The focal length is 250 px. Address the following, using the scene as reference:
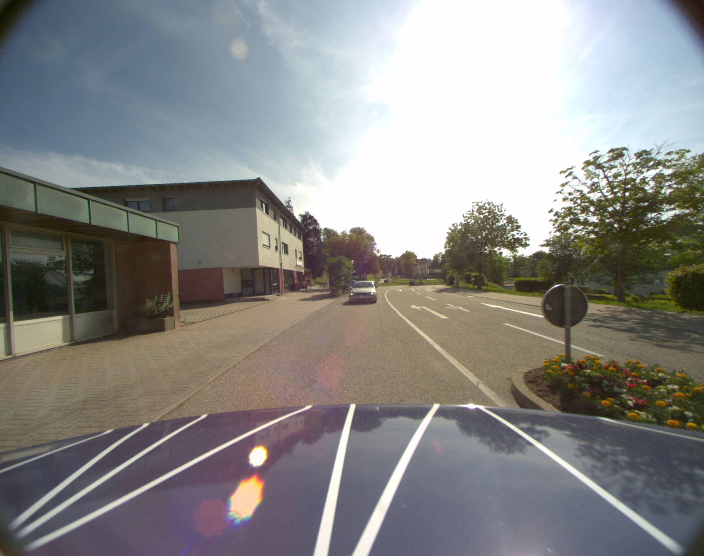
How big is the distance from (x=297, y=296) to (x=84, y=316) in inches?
621

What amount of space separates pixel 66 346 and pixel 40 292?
1.48 meters

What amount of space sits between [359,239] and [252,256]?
61.2ft

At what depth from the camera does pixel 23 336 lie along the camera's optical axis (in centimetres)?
533

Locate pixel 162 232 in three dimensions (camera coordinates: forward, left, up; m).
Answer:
(7.69, 5.94, 1.49)

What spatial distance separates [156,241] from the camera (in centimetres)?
750

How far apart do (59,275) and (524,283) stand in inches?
1534

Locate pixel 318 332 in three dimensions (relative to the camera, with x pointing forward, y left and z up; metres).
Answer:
(7.83, 1.10, -1.65)

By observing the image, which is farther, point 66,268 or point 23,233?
point 66,268

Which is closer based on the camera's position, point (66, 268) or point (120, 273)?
point (66, 268)

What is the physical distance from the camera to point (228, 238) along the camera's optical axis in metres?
19.0

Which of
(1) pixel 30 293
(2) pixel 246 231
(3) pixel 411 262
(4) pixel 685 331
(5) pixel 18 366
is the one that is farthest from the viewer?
(3) pixel 411 262

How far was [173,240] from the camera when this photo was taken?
8.19 m

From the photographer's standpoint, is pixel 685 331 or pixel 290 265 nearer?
pixel 685 331

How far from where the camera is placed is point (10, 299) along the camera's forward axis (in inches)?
209

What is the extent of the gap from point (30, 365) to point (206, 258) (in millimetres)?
14899

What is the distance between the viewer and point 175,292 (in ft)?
27.0

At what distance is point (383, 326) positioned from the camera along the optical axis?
28.1 ft

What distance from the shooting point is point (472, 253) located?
99.8ft

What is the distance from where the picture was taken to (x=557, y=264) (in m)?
32.6

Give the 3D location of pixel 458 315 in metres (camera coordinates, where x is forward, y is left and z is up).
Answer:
(10.24, -4.35, -1.45)

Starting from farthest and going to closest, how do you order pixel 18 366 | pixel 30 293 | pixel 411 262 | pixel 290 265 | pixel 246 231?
pixel 411 262
pixel 290 265
pixel 246 231
pixel 30 293
pixel 18 366

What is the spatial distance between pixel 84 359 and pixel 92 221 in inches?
123
